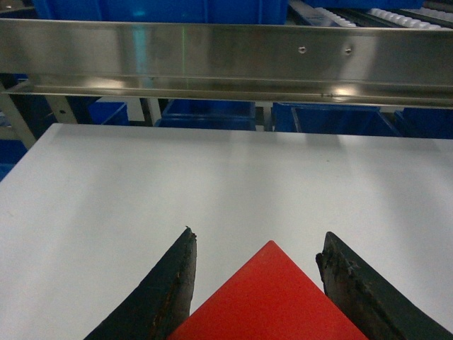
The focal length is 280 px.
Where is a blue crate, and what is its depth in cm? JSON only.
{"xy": [270, 12], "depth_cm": 34.9}
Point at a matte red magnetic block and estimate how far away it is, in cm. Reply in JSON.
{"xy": [270, 300], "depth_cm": 6.5}
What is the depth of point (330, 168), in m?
0.44
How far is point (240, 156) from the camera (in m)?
0.46
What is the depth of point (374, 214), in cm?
38.0
